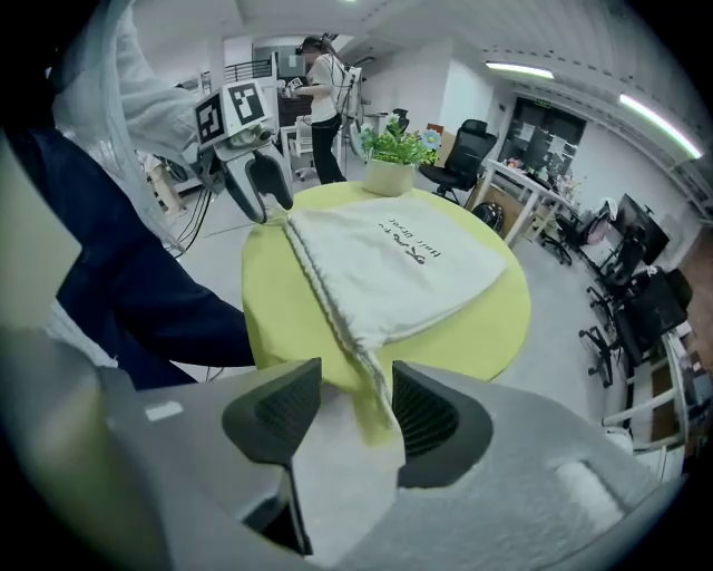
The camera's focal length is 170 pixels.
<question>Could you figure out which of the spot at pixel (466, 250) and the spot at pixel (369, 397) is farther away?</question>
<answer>the spot at pixel (466, 250)</answer>
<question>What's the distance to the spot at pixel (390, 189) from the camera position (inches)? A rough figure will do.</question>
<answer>14 inches</answer>
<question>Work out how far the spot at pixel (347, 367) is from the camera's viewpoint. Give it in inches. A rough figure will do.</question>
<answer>5 inches</answer>
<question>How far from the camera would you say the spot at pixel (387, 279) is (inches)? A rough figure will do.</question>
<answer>7 inches</answer>
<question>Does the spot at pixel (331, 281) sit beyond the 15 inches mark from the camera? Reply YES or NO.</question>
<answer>NO</answer>
